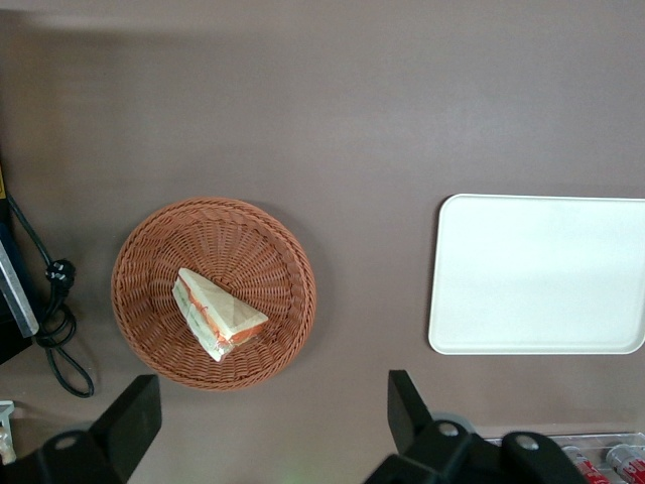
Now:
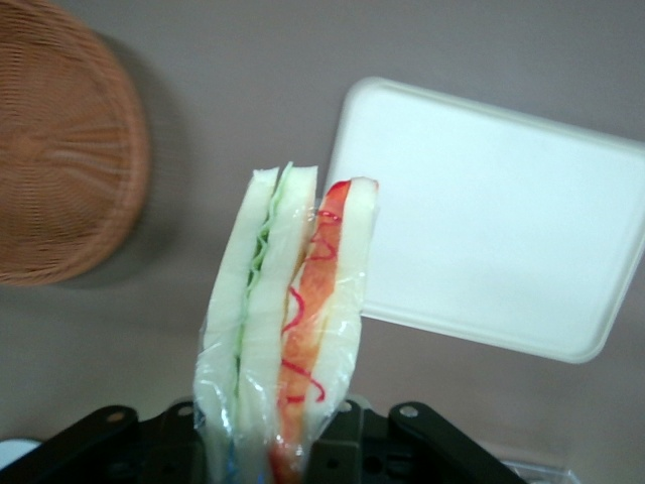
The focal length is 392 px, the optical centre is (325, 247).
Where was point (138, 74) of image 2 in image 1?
[286, 222]
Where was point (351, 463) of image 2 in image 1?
on the gripper
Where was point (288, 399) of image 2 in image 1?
moved
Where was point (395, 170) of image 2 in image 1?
[477, 250]
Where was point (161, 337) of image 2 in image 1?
[326, 400]
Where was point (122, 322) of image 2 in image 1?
[296, 396]
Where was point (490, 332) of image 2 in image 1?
[562, 345]
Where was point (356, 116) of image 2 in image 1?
[444, 219]
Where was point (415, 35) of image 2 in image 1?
[476, 157]
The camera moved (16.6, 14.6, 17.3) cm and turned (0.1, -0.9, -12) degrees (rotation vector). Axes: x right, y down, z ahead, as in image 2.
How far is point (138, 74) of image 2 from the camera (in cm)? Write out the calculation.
In image 1: (286, 222)
Lens distortion: small
Without the rotation = (286, 222) rotated by (-0.1, 0.9, 12) degrees = (298, 216)
Disparity in x = 298 − 138 = 160 px
Pixels from centre = 298 − 325 = -27 px
Depth = (focal length × move right − pixels from centre × move ahead) ÷ disparity = (392 × 16.6 − (-27) × 17.3) ÷ 160 = (6507.2 − (-467.1)) ÷ 160 = 6974.3 ÷ 160 = 43.6 cm
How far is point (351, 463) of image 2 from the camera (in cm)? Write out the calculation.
In image 1: it moves with the camera, so can't triangulate
Depth ≈ 8.6 cm
